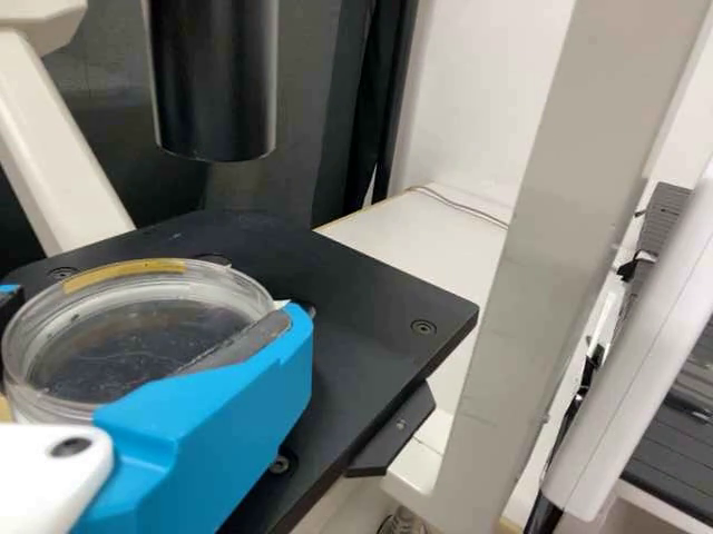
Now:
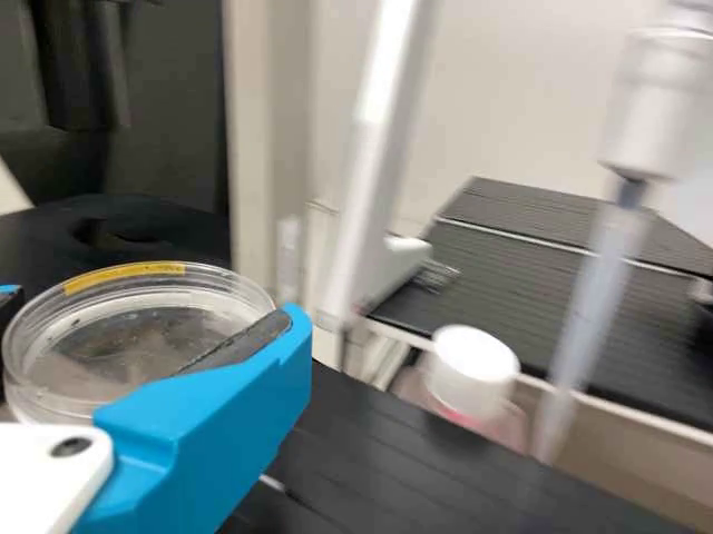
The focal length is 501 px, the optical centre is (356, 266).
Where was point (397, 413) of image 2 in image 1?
out of view
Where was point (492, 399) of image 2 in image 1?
out of view
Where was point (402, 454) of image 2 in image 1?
out of view
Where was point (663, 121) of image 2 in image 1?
out of view
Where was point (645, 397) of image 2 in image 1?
out of view
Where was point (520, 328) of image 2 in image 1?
out of view
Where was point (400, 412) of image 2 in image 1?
out of view
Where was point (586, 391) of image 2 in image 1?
out of view
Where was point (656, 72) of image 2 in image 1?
out of view
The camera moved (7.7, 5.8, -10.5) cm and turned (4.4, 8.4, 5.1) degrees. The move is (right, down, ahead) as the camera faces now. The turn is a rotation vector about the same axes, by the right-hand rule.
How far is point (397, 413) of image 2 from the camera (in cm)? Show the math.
In image 1: out of view, so can't triangulate
Depth by eye ≈ 25.0 cm
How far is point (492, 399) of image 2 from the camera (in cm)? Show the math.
In image 1: out of view, so can't triangulate
Depth by eye ≈ 24.8 cm
